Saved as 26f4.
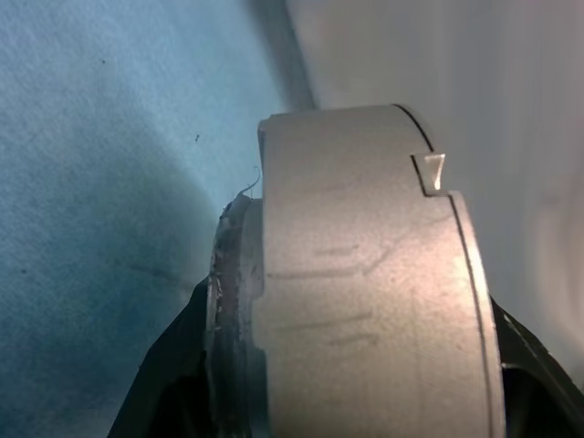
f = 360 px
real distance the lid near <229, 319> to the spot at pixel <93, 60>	12.7 cm
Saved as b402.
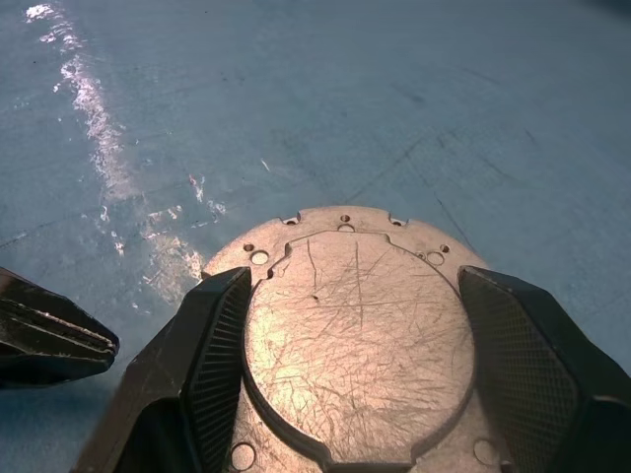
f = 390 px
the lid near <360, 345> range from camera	9.0 cm
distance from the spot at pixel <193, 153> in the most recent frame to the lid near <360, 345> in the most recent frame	14.0 cm
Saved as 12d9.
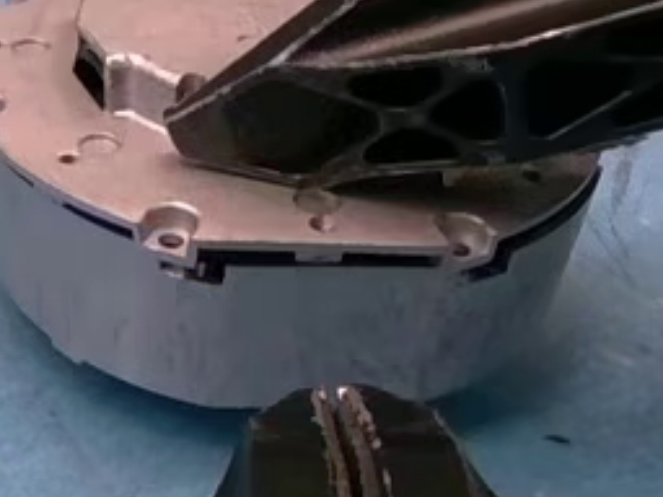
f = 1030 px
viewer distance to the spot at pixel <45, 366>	14.7 cm
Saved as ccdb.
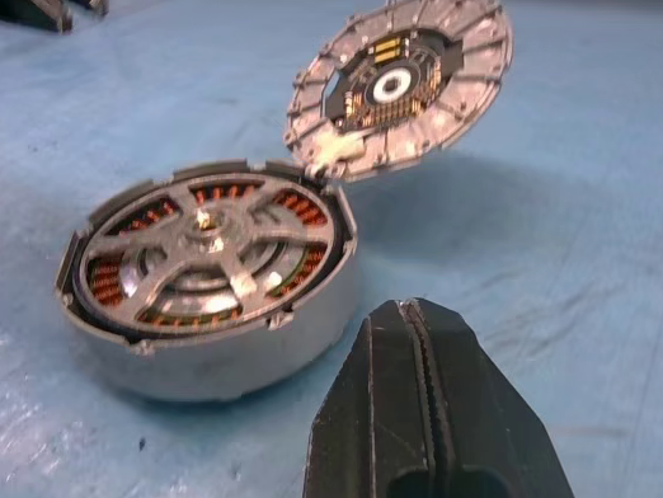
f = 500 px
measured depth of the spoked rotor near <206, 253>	16.3 cm
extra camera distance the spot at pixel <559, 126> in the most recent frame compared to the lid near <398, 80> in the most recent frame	7.6 cm
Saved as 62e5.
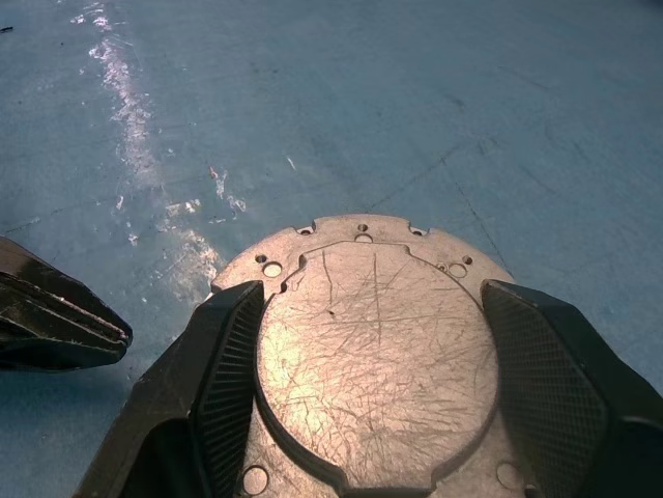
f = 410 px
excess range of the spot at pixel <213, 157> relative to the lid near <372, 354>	9.8 cm
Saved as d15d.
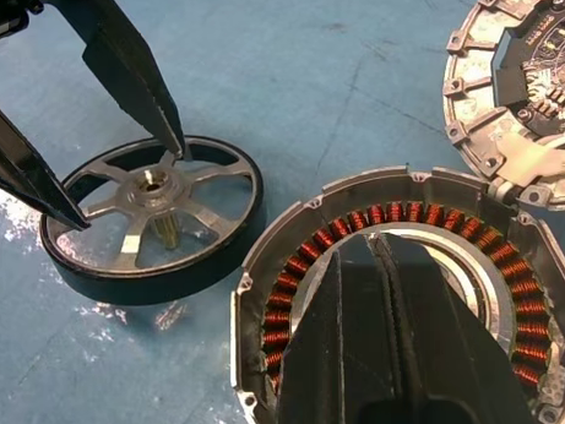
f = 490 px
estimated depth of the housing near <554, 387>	11.5 cm
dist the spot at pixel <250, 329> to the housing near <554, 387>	8.1 cm
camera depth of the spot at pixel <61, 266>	17.8 cm
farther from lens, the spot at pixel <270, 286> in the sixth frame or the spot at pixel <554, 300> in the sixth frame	The spot at pixel <270, 286> in the sixth frame
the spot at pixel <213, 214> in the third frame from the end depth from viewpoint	17.8 cm
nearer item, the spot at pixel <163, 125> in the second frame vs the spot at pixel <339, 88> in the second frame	The spot at pixel <163, 125> in the second frame
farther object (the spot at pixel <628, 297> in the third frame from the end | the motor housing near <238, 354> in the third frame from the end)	The spot at pixel <628, 297> in the third frame from the end
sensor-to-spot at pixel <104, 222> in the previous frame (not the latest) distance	16.2 cm
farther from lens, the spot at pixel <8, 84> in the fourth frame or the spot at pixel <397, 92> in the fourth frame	The spot at pixel <8, 84> in the fourth frame
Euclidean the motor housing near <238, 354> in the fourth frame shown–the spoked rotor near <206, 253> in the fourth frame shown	3.9 cm
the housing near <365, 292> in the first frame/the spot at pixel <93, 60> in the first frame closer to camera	The housing near <365, 292> in the first frame
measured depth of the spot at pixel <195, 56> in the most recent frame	29.6 cm
